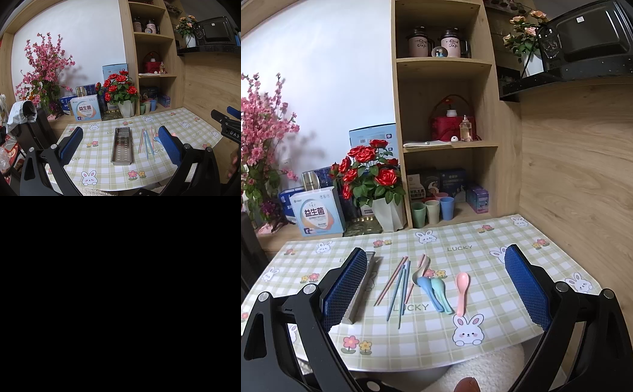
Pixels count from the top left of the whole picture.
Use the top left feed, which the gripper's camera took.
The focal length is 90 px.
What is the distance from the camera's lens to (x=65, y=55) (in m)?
0.92

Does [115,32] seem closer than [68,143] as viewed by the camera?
No

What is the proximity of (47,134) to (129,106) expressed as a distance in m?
0.83

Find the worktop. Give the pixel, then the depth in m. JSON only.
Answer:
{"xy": [173, 120], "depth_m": 0.669}

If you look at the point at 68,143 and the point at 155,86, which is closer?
the point at 68,143

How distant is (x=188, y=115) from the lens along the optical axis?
0.69 meters

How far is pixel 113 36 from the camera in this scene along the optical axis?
912mm

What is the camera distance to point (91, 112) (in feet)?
2.85

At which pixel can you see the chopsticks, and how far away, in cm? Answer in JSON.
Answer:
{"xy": [146, 149], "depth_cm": 45.1}

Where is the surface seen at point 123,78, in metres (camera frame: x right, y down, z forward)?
(0.028, -0.154, 0.657)

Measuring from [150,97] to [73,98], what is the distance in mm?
868

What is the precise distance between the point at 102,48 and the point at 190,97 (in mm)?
1103

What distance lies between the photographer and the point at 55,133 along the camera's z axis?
0.77m

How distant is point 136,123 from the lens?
716 mm

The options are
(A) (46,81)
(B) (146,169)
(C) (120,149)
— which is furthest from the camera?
(A) (46,81)

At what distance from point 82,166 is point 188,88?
3.530 ft

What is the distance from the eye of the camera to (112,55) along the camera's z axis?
98.9 cm

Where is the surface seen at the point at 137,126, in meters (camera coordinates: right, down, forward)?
(0.131, 0.200, 0.678)

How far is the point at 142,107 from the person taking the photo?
851 millimetres

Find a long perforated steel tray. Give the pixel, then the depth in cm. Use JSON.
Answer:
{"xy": [122, 145], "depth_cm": 50.6}
